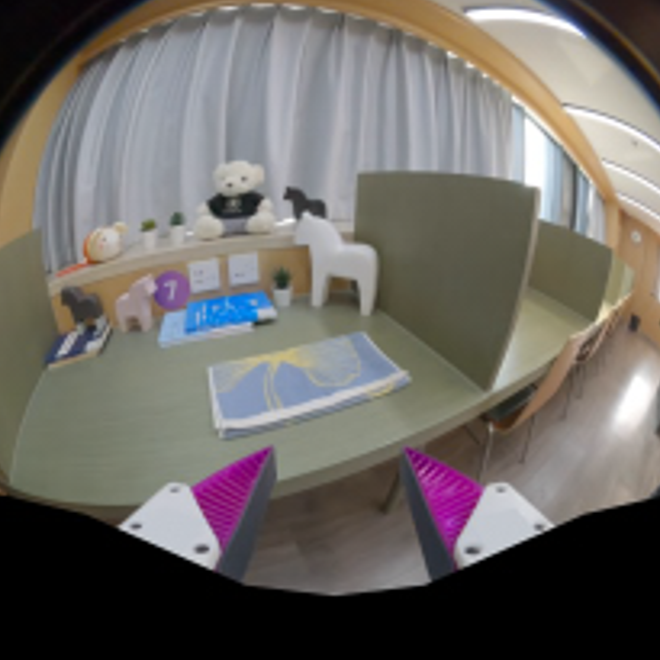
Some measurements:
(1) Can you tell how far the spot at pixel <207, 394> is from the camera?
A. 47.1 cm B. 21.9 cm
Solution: A
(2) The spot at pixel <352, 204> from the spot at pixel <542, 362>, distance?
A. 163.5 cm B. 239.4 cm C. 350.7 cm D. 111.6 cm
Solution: D
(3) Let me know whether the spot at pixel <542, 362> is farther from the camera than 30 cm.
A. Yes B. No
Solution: A
